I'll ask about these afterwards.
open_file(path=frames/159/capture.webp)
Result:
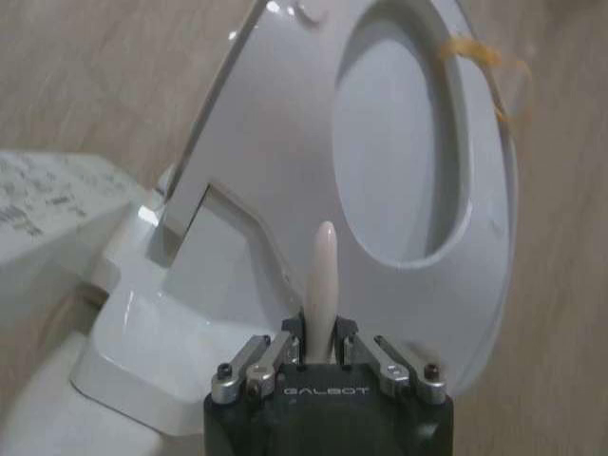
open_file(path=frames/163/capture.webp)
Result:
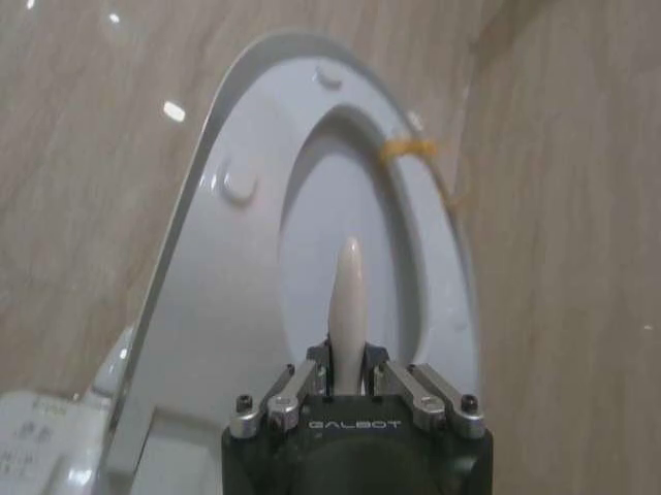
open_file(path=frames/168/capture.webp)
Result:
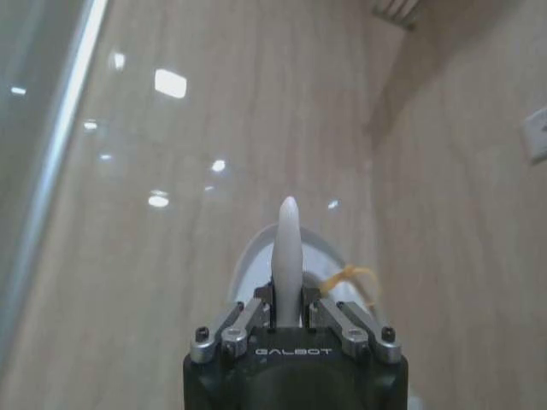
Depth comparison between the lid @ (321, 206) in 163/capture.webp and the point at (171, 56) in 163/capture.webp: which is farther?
the point at (171, 56) in 163/capture.webp
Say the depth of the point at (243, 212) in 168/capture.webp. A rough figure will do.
0.94 m
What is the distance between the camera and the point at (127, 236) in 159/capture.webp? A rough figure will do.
0.27 m
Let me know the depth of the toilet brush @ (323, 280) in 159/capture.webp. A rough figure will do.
0.18 m
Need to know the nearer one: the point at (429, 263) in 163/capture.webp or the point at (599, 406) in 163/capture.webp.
the point at (429, 263) in 163/capture.webp
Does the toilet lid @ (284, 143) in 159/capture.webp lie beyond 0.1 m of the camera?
yes
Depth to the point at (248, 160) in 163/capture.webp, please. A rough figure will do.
0.33 m
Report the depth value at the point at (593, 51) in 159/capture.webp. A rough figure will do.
0.77 m
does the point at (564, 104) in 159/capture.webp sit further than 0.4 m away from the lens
yes
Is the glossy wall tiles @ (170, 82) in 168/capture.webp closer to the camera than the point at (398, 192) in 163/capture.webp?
no
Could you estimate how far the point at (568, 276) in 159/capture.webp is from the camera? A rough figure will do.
0.60 m
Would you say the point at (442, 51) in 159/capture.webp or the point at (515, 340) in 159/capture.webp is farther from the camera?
the point at (515, 340) in 159/capture.webp
